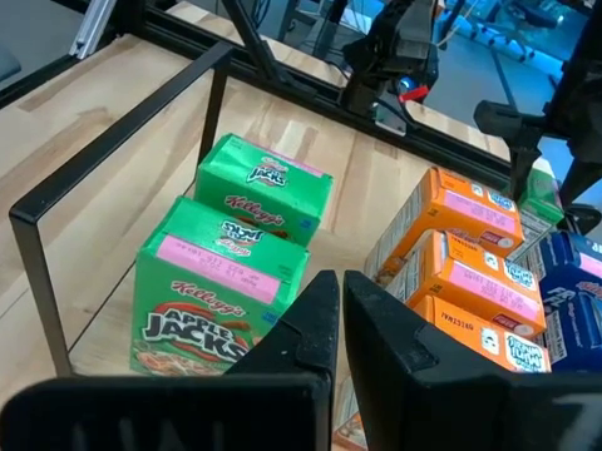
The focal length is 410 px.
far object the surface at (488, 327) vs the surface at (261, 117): The surface at (261, 117)
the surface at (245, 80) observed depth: 24 in
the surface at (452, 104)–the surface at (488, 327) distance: 122 in
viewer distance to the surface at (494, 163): 27 in
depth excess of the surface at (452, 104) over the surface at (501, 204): 106 in
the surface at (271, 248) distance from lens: 8 in
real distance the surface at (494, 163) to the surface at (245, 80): 17 in
